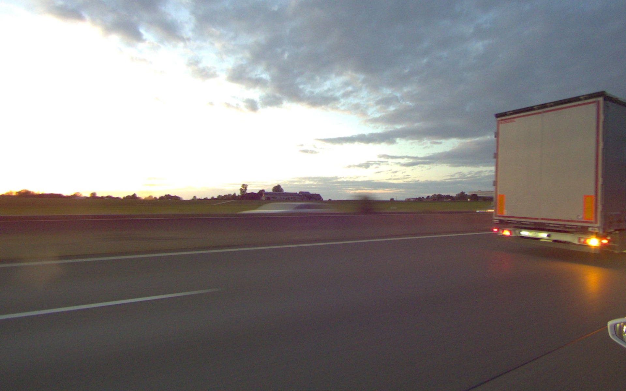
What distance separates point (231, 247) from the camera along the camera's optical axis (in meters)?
9.32

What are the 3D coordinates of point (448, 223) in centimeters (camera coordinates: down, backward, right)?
(113, -1471, 608)

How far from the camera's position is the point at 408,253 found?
343 inches

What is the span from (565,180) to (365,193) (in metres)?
8.47

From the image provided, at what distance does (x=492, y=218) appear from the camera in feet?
26.8

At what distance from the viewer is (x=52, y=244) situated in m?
7.45

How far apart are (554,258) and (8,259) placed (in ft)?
42.2

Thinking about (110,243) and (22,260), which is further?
(110,243)

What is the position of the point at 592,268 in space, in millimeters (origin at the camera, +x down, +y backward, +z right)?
(1486, -6995, 6045)

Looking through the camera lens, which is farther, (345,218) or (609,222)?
(345,218)

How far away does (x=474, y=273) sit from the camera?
21.5 feet

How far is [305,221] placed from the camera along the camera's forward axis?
1093 centimetres

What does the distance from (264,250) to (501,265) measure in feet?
19.1

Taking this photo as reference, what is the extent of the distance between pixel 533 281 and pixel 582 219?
214 cm

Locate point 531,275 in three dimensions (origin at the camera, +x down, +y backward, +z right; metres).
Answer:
(1.60, -6.85, 4.62)

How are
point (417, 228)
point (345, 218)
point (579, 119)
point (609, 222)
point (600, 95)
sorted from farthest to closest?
point (417, 228), point (345, 218), point (609, 222), point (600, 95), point (579, 119)

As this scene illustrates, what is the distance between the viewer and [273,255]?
318 inches

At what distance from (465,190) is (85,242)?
9.88 meters

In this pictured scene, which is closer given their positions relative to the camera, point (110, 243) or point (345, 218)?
point (110, 243)

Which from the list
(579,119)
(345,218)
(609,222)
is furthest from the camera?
(345,218)

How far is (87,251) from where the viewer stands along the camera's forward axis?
7684mm

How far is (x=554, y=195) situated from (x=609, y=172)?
2372mm

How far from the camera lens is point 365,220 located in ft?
40.4
